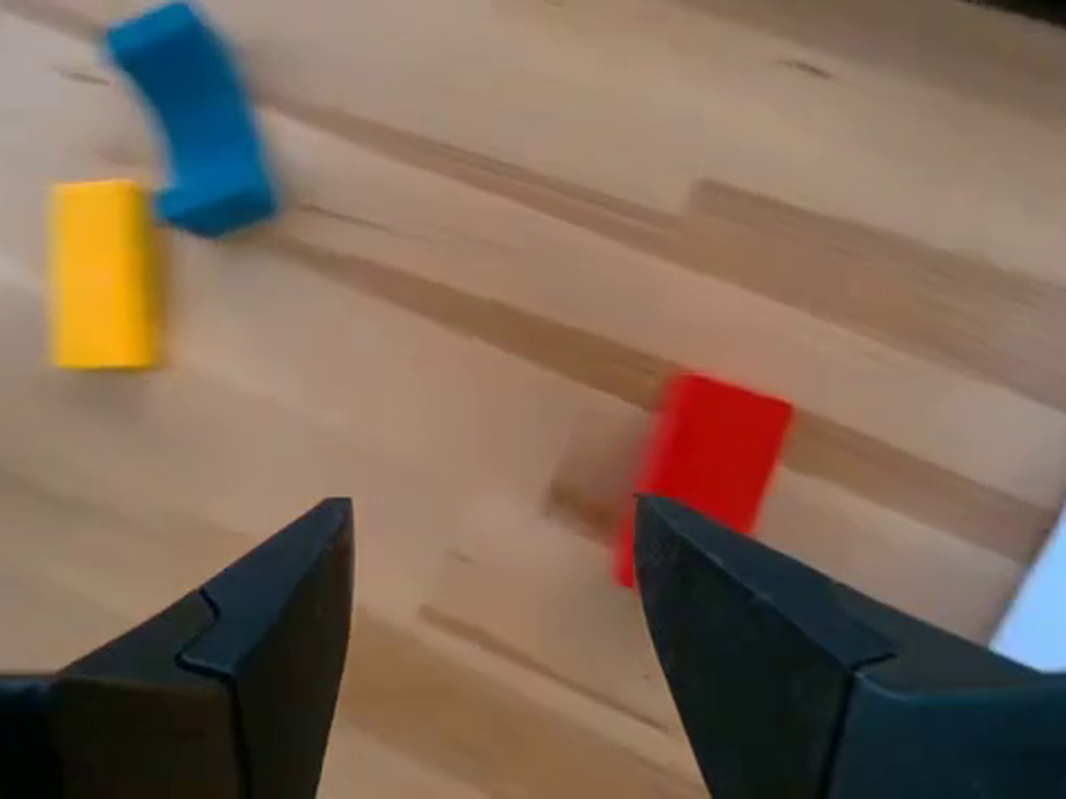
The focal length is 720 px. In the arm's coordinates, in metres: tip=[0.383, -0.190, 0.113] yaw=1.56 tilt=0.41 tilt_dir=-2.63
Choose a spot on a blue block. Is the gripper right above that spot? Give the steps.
Blue block: pixel (165, 45)
Where the gripper would land: (549, 458)
Gap right in the image ≈ -0.114 m
Gap up in the image ≈ 0.125 m
Image right, in the arm's axes = (cos(yaw), sin(yaw)) = (cos(1.56), sin(1.56)) = (0.011, 1.000)
Image up, in the arm's axes = (-sin(yaw), cos(yaw)) = (-1.000, 0.011)
Move = gap right * image right + gap up * image up = -0.114 * (0.011, 1.000) + 0.125 * (-1.000, 0.011) = (-0.126, -0.113) m
Goal = tip + move = (0.383, -0.190) + (-0.126, -0.113) = (0.257, -0.303) m
Distance to move = sqrt((-0.126)^2 + (-0.113)^2) = 0.169 m
Lined up (within 0.02 m)? 0.169 >= 0.02, so no
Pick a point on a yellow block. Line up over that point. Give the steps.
Yellow block: pixel (105, 300)
Where the gripper would land: (549, 458)
Gap right in the image ≈ -0.144 m
Gap up in the image ≈ 0.049 m
Image right, in the arm's axes = (cos(yaw), sin(yaw)) = (cos(1.56), sin(1.56)) = (0.011, 1.000)
Image up, in the arm's axes = (-sin(yaw), cos(yaw)) = (-1.000, 0.011)
Move = gap right * image right + gap up * image up = -0.144 * (0.011, 1.000) + 0.049 * (-1.000, 0.011) = (-0.051, -0.143) m
Goal = tip + move = (0.383, -0.190) + (-0.051, -0.143) = (0.332, -0.333) m
Distance to move = sqrt((-0.051)^2 + (-0.143)^2) = 0.152 m
Lined up already (within 0.02 m)? 0.152 >= 0.02, so no
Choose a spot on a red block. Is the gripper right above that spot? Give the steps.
Red block: pixel (709, 467)
Where the gripper would land: (549, 458)
Gap right in the image ≈ 0.044 m
Gap up in the image ≈ 0.000 m
Image right, in the arm's axes = (cos(yaw), sin(yaw)) = (cos(1.56), sin(1.56)) = (0.011, 1.000)
Image up, in the arm's axes = (-sin(yaw), cos(yaw)) = (-1.000, 0.011)
Move = gap right * image right + gap up * image up = 0.044 * (0.011, 1.000) + 0.000 * (-1.000, 0.011) = (0.000, 0.044) m
Goal = tip + move = (0.383, -0.190) + (0.000, 0.044) = (0.383, -0.146) m
Distance to move = sqrt(0.000^2 + 0.044^2) = 0.044 m
Lined up (within 0.02 m)? 0.044 >= 0.02, so no
